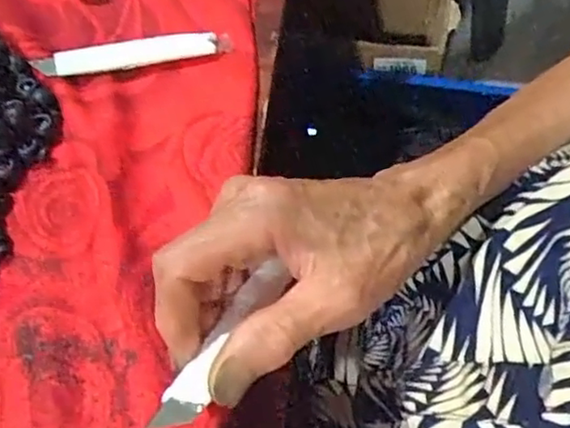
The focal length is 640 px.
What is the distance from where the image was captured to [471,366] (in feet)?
0.861

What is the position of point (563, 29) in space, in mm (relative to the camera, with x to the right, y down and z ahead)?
(746, -495, 1748)

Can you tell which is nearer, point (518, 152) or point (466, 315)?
point (466, 315)

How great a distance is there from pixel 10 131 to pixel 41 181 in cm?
3.1

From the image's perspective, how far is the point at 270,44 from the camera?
394 mm

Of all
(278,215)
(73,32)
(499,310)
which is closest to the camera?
(278,215)

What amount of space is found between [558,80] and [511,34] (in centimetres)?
153.6

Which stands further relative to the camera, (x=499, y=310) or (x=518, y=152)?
(x=518, y=152)

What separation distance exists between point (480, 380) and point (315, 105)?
1.738 ft

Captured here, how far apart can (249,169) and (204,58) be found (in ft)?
0.276

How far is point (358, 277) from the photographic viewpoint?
238 millimetres

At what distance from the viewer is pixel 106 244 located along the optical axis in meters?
0.310

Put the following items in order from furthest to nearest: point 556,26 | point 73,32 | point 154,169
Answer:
point 556,26 → point 73,32 → point 154,169

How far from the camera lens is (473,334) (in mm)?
271

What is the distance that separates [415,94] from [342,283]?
556 mm

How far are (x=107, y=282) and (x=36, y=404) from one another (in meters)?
0.061

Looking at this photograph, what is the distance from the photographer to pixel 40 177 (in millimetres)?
340

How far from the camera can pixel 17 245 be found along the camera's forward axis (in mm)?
318

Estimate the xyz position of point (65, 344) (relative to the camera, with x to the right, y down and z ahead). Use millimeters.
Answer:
(-100, 59, 289)

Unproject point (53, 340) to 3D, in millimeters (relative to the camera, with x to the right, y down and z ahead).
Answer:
(-105, 57, 290)

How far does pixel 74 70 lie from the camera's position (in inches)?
14.64

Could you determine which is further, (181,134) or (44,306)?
(181,134)

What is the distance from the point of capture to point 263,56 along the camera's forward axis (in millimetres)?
388
